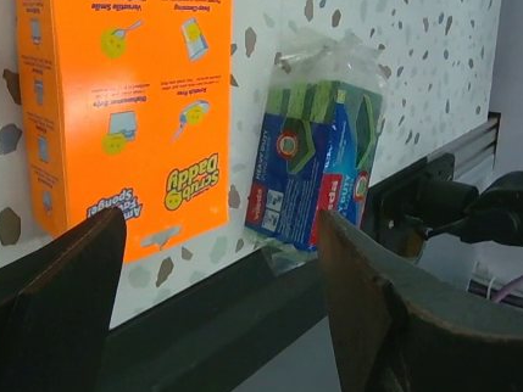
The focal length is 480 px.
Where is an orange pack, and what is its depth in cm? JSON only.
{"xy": [124, 38], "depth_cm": 21.7}
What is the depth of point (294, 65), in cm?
36.3
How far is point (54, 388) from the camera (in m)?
0.091
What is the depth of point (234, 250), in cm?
36.9
